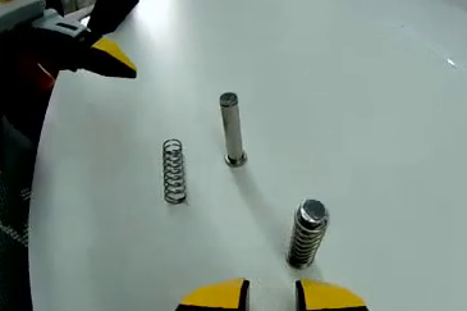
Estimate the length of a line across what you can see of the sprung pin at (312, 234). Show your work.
Real size ≈ 1.5 cm
Opposite edges: (292, 231), (324, 237)
Size in the image = sqrt((324 - 292)^2 + (237 - 231)^2) = 33 px
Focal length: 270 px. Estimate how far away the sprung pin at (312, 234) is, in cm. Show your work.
Depth = focal length * real size / size in the image = 270 * 1.5 / 33 = 12.3 cm
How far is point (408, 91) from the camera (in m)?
0.28
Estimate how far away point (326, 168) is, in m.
0.20
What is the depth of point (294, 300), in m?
0.14
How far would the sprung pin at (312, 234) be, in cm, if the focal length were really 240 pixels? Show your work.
Depth = focal length * real size / size in the image = 240 * 1.5 / 33 = 10.9 cm
